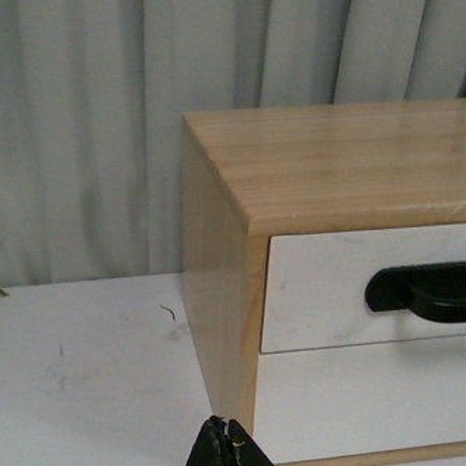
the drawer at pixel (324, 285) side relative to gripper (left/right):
right
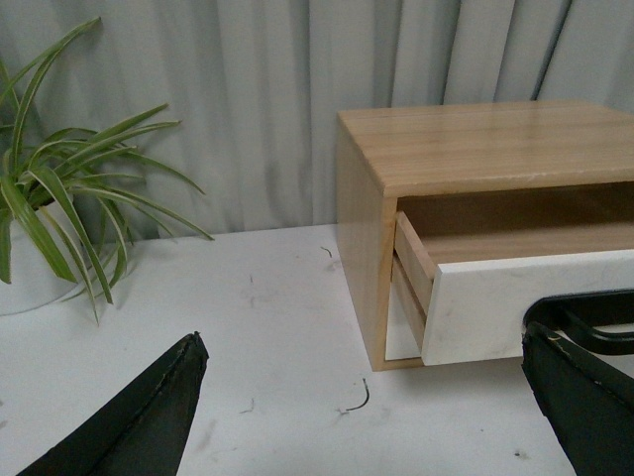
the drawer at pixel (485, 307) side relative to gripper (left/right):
right
